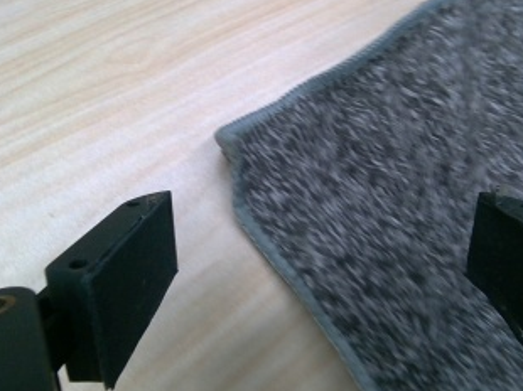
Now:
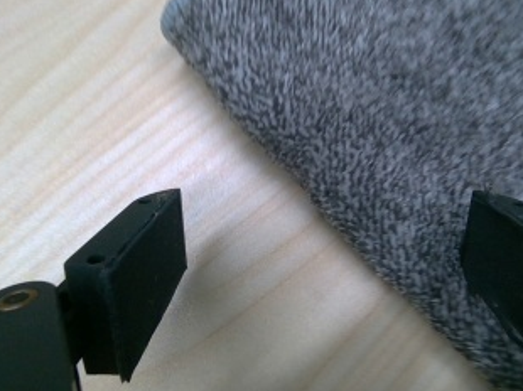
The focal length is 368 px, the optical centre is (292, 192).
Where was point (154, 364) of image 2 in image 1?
out of view
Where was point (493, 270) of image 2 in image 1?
on the gripper
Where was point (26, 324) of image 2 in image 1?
on the gripper
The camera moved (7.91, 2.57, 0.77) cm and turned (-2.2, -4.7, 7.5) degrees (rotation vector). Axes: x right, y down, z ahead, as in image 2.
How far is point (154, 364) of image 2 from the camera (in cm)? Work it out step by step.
Same point in image 1: out of view, so can't triangulate
Depth by eye ≈ 10.0 cm
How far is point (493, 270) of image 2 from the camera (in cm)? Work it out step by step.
Same point in image 1: it moves with the camera, so can't triangulate
Depth by eye ≈ 8.1 cm
